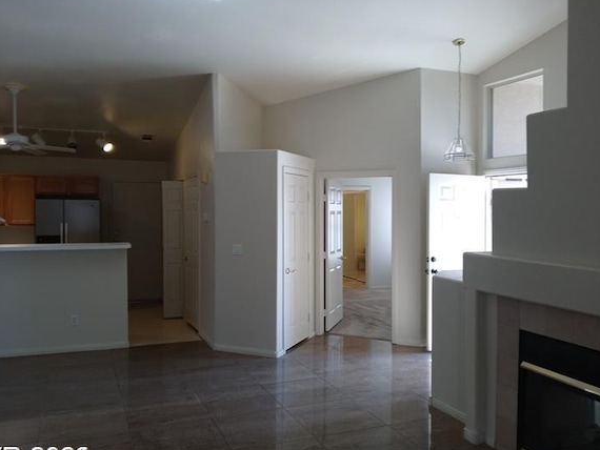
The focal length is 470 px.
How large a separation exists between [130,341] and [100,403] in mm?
1926

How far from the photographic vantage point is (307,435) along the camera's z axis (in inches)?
128

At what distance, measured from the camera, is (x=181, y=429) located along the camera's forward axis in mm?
3330

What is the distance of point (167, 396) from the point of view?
155 inches

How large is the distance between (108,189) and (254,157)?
463cm

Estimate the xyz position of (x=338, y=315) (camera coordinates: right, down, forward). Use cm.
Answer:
(54, 129, 666)

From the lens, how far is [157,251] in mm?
8758

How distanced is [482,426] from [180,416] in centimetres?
216

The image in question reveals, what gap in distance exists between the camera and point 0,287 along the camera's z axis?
502 centimetres

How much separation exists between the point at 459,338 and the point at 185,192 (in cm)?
449

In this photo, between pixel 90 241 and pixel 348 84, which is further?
pixel 90 241

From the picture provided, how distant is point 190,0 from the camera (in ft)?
12.4

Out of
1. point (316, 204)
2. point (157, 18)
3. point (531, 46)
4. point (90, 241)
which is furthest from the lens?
point (90, 241)

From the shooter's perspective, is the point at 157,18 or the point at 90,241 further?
the point at 90,241

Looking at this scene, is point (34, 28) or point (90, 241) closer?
point (34, 28)

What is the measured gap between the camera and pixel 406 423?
3443 millimetres

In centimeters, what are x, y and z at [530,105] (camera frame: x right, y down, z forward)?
(256, -133, 525)

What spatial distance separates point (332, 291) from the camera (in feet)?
20.5

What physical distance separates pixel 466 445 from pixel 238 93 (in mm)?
4453

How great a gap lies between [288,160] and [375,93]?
1.39m

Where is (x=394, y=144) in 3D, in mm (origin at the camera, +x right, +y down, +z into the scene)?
(1107, -946, 5543)

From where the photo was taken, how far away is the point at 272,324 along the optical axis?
5066 millimetres

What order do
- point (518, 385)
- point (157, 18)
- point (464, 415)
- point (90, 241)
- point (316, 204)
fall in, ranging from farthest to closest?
1. point (90, 241)
2. point (316, 204)
3. point (157, 18)
4. point (464, 415)
5. point (518, 385)
